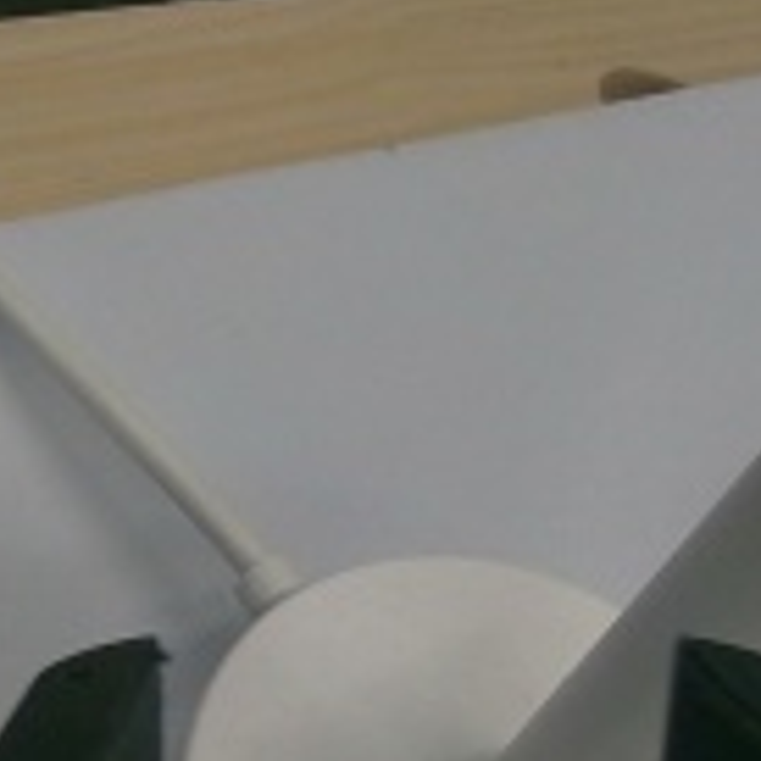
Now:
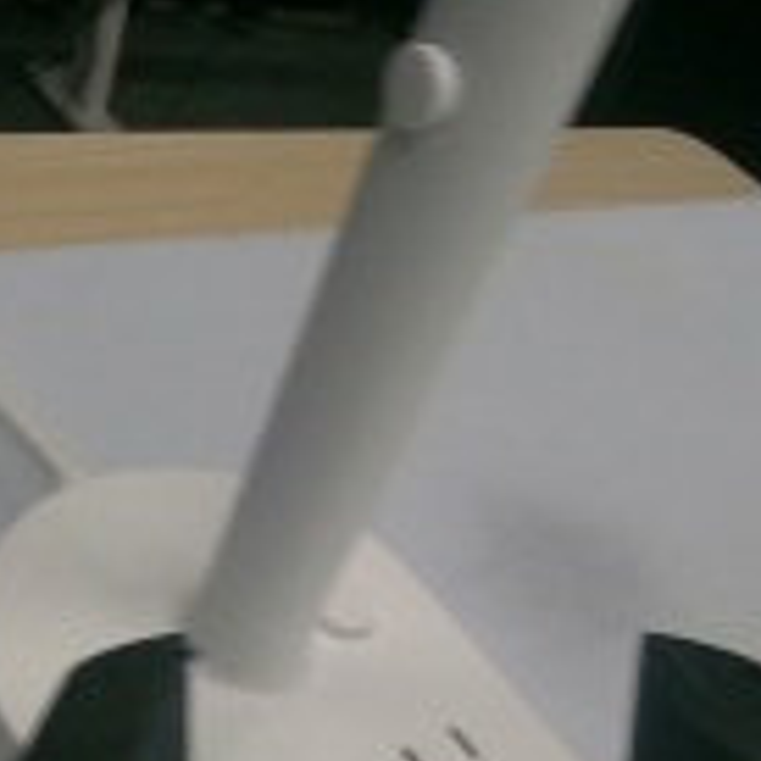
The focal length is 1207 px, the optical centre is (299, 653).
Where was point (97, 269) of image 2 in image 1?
[235, 216]
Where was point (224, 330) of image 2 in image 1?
[400, 292]
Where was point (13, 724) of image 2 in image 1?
out of view
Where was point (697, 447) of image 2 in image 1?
out of view
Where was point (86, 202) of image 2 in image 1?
[197, 102]
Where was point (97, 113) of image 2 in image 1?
out of view
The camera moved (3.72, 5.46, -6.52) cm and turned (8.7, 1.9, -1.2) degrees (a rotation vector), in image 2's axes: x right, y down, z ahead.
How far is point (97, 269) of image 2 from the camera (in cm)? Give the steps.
Same point in image 1: (235, 216)
Lens distortion: small
With the camera's turn undone = (235, 216) rotated by (-8.7, -1.9, 1.2) degrees = (205, 412)
Disparity in y = 412 - 269 = 143 px
Pixels from centre = 412 - 653 = -241 px
Depth = (focal length · move down - pixels from centre · move ahead) / disparity = (1207 · 5.46 - (-241) · (-6.52)) / 143 = (6590.22 - 1571.32) / 143 = 5018.9 / 143 = 35.1 cm
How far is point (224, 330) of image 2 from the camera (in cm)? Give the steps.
Same point in image 1: (400, 292)
Lens distortion: small
With the camera's turn undone = (400, 292) rotated by (-8.7, -1.9, 1.2) degrees = (362, 487)
Disparity in y = 487 - 330 = 157 px
Pixels from centre = 487 - 653 = -166 px
Depth = (focal length · move down - pixels from centre · move ahead) / disparity = (1207 · 5.46 - (-166) · (-6.52)) / 157 = (6590.22 - 1082.32) / 157 = 5507.9 / 157 = 35.1 cm
